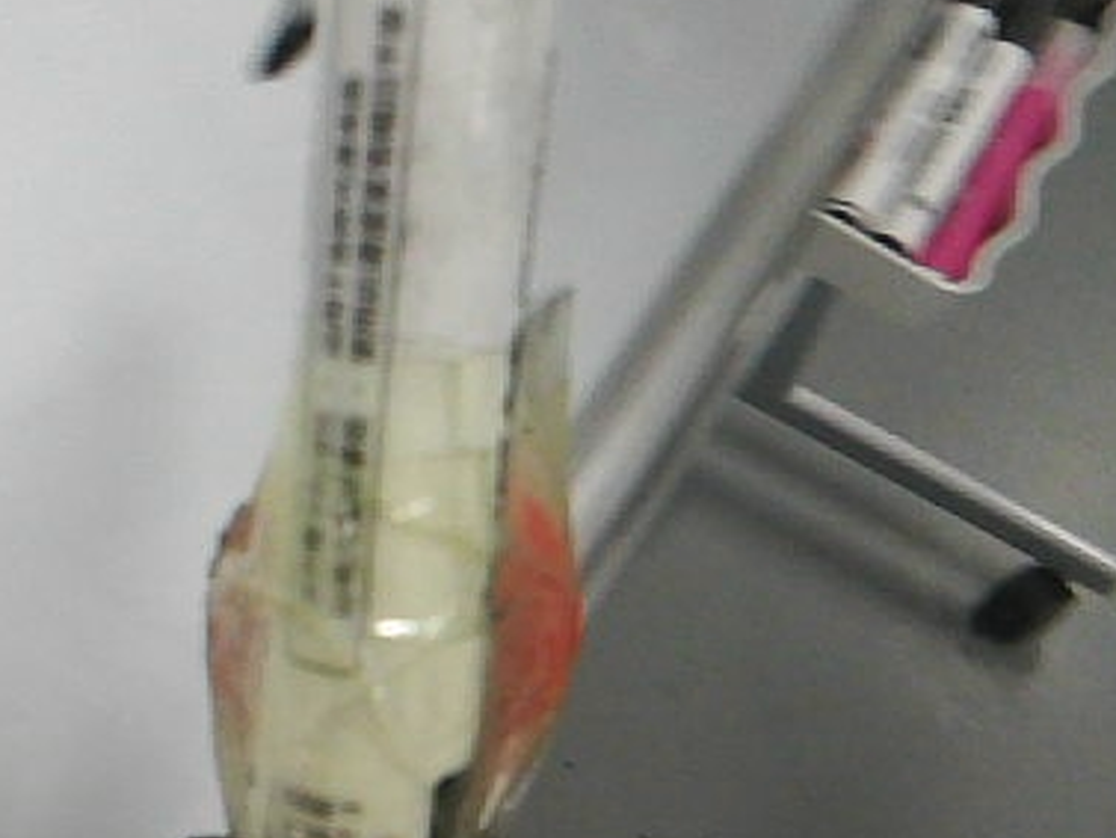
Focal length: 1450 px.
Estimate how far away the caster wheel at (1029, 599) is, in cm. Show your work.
Actual span ≈ 6.9 cm
Endpoints: (990, 639), (1055, 574)
Apparent span = √((1055 - 990)² + (639 - 574)²) = 92 px
Depth = focal length × actual span / apparent span = 1450 × 6.9 / 92 = 108.8 cm
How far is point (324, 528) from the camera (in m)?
0.09
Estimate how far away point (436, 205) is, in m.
0.09
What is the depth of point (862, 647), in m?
1.16
